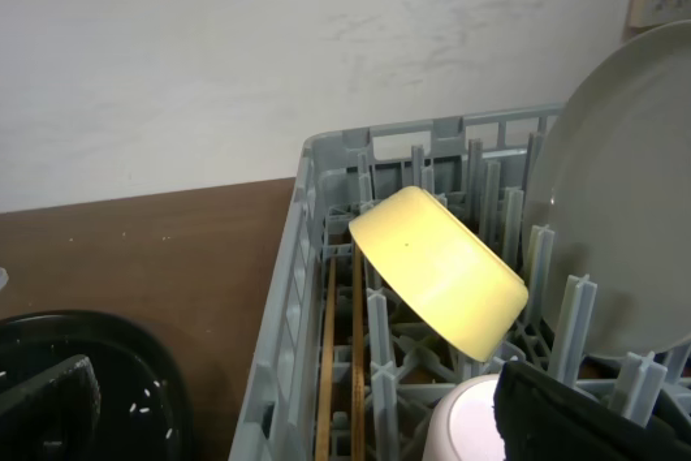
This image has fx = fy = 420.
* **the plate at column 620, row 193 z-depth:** 10.8 inches
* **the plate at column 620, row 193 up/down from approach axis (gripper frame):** down by 0.9 inches
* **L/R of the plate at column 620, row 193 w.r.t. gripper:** right
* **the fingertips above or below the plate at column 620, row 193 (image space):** below
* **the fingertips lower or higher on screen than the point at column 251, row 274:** lower
